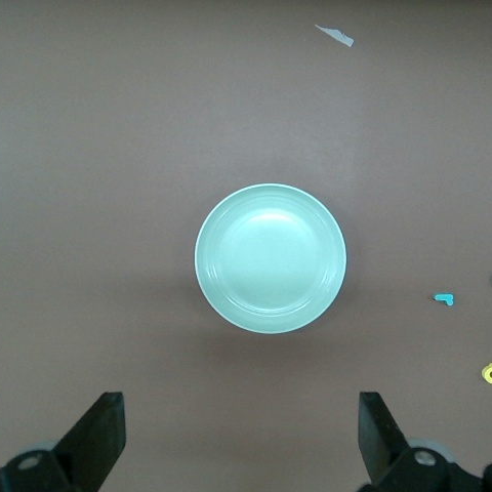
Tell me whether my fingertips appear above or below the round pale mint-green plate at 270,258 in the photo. Below.
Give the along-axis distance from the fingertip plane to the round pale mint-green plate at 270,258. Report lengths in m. 0.378 metres.
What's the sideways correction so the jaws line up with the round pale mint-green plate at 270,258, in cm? 1.3 centimetres right.
